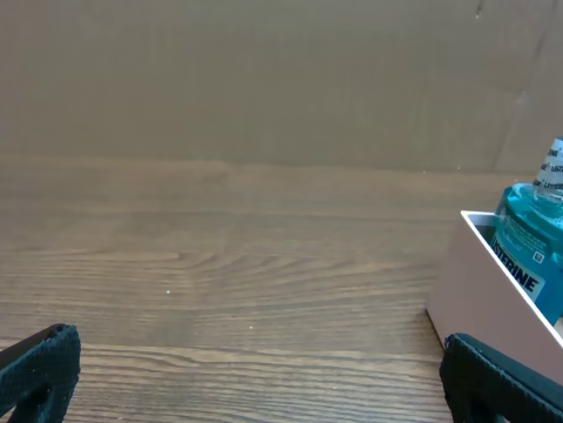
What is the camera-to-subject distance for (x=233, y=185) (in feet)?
1.779

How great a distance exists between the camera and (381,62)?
21.43 inches

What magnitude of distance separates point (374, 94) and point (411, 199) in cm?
16.3

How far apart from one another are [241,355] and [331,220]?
22.9 centimetres

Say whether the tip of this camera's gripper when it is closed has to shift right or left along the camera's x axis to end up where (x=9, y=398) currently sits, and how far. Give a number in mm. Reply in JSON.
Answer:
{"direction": "left", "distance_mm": 44}

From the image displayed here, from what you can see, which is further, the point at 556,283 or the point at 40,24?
the point at 40,24

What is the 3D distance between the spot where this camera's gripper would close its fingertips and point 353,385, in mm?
213

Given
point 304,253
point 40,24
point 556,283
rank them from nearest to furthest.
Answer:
point 556,283 → point 304,253 → point 40,24

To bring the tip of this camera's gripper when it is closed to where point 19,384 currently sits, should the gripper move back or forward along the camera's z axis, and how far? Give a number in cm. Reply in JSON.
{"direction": "back", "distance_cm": 2.5}

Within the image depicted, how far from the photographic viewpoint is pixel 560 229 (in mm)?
230

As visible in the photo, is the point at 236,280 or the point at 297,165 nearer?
the point at 236,280

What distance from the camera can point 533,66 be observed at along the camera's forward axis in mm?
557

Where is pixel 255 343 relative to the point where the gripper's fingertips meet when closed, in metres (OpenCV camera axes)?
(-0.015, 0.071, 0.207)

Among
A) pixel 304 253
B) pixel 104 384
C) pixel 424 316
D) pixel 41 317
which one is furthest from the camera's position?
pixel 304 253

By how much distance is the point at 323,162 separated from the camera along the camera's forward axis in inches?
24.35

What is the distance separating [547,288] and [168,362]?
0.851 feet

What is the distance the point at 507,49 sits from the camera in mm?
544

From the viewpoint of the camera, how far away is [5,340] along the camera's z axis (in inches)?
11.15

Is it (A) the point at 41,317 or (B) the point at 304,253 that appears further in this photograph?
(B) the point at 304,253

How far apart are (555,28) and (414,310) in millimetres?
458

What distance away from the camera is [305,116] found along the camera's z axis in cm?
57.9

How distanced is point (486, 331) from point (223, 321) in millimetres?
194

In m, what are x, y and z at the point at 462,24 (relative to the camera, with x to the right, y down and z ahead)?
(0.243, -0.252, 0.525)

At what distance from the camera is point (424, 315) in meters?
0.346

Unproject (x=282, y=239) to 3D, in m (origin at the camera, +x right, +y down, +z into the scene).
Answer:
(0.000, 0.031, 0.432)

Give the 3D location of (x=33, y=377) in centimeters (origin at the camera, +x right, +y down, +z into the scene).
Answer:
(-5.1, 3.4, 7.4)

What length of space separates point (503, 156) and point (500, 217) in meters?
0.413
